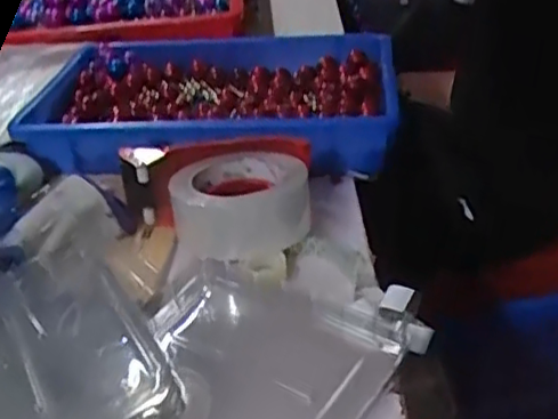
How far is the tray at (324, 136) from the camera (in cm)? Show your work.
Edges: (12, 121), (399, 121)
True size ≈ 40.4 cm
Apparent size = 399 − 12 = 387 px
Focal length ≈ 720 px
Depth = focal length × true size ÷ apparent size = 720 × 40.4 ÷ 387 = 75.2 cm
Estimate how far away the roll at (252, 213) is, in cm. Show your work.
Edges: (171, 206), (310, 206)
True size ≈ 11.5 cm
Apparent size = 310 − 171 = 139 px
Depth = focal length × true size ÷ apparent size = 720 × 11.5 ÷ 139 = 59.6 cm
